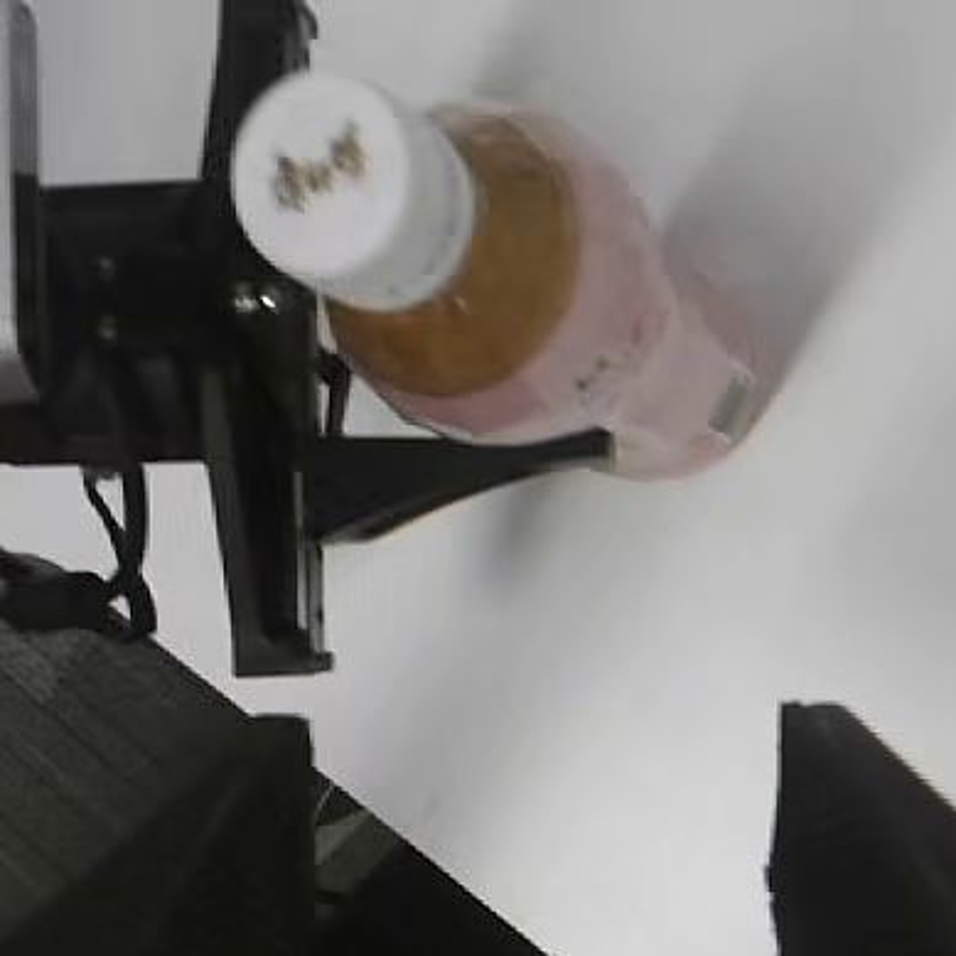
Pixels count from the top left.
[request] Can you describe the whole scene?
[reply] A bottle with a pale pink label and amber-brown contents is held by or right next to a black mechanical gripper over a white surface. Two more dark gripper fingers reach in from the bottom of the view. A dark area fills the lower left corner, with some black cables above it.
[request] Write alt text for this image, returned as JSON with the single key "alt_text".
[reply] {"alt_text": "A robot gripper beside a bottle of brownish liquid on a white surface, seen from above"}
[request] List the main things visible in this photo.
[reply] Bottle, robot grippers, cables, white surface
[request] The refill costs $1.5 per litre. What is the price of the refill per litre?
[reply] The refill costs $1.5 per litre.
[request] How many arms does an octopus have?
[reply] An octopus has eight arms.
[request] From the fingertips, how far forward (along the gripper axis) is the cap at pixel [350, 185]?
[reply] roughly 8.4 centimeters
[request] In the gripper's own coordinates, how far up or down is the cap at pixel [350, 185] from its approach axis?
[reply] up 4.8 centimeters
[request] How far to the left or right of where the gripper is pointing is the cap at pixel [350, 185]?
[reply] left 2.7 centimeters
